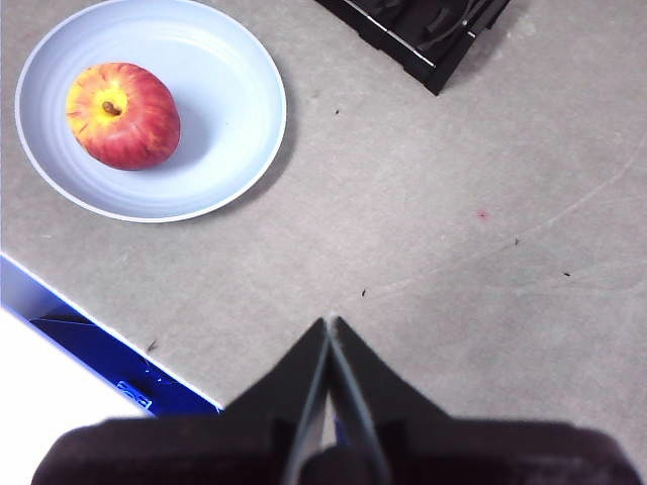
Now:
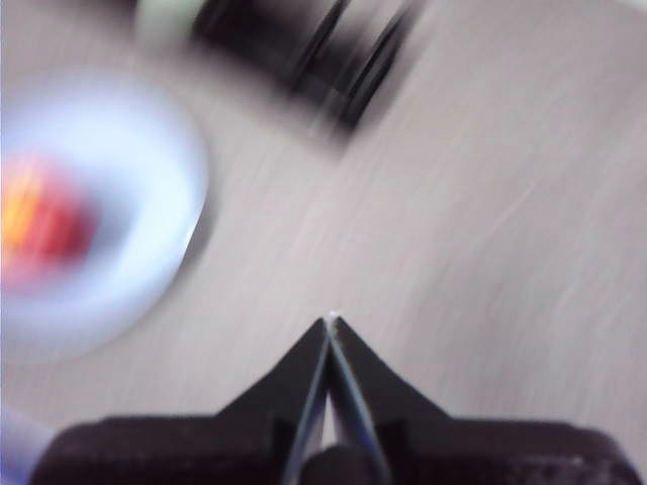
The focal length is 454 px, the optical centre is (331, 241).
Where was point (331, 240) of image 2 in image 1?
[410, 185]
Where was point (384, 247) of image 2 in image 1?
[463, 201]
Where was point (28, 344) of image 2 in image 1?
[107, 234]
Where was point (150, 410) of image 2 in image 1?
[215, 318]
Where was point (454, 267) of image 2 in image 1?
[532, 234]
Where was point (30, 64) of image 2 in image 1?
out of view
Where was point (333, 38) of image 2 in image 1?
out of view
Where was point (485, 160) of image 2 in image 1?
[584, 128]
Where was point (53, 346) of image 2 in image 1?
[130, 240]
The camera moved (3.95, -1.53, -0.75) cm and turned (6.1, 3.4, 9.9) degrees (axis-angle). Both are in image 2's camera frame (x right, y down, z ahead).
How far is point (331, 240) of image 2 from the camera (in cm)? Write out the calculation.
Same point in image 1: (410, 185)
Lens distortion: small
With the camera's turn undone = (410, 185) rotated by (-6.1, -3.4, -9.9) degrees = (376, 223)
Parallax in x = 376 - 331 = 45 px
Pixels from centre = 376 - 331 = 45 px
Depth = (focal length * move right - pixels from centre * move ahead) / parallax = (454 * 3.95 - 45 * (-0.75)) / 45 = (1793.3 - (-33.75)) / 45 = 1827.05 / 45 = 40.6 cm
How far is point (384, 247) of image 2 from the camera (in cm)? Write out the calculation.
Same point in image 1: (463, 201)
Lens distortion: small
With the camera's turn undone = (463, 201) rotated by (-6.1, -3.4, -9.9) degrees = (429, 230)
Parallax in x = 429 - 384 = 45 px
Pixels from centre = 429 - 331 = 98 px
Depth = (focal length * move right - pixels from centre * move ahead) / parallax = (454 * 3.95 - 98 * (-0.75)) / 45 = (1793.3 - (-73.5)) / 45 = 1866.8 / 45 = 41.5 cm
